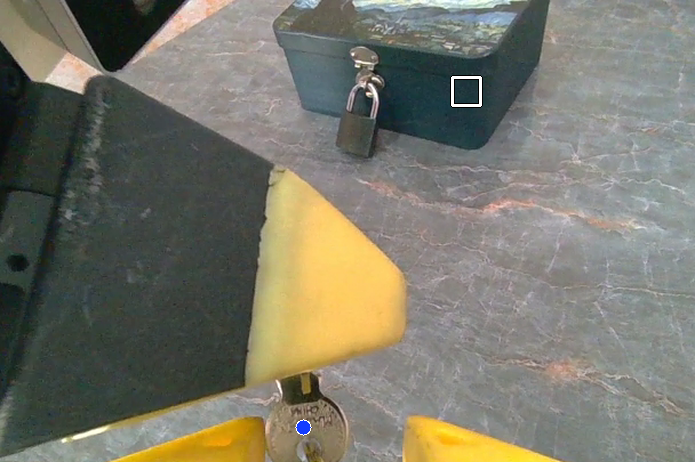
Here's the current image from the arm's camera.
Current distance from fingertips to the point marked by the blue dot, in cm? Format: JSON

{"value_cm": 0.7}

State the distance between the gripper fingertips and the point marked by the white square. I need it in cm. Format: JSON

{"value_cm": 25.5}

